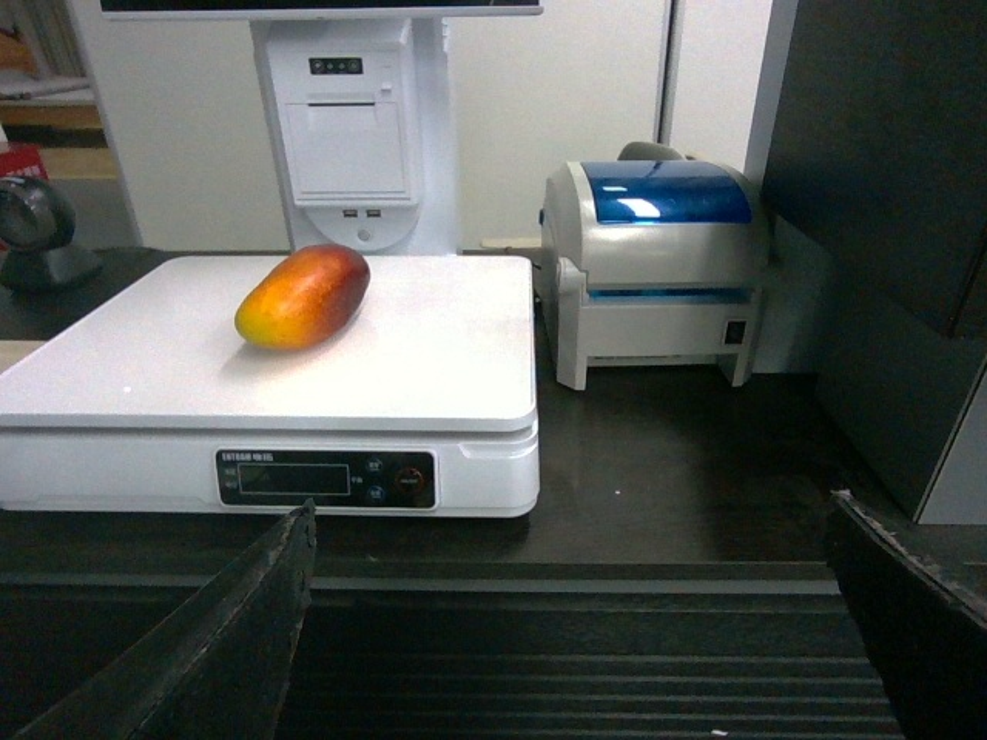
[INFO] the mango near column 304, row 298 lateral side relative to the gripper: Left.
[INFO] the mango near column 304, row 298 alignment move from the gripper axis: 14.4 centimeters to the left, then 8.5 centimeters down.
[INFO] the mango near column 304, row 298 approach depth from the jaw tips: 30.2 centimeters.
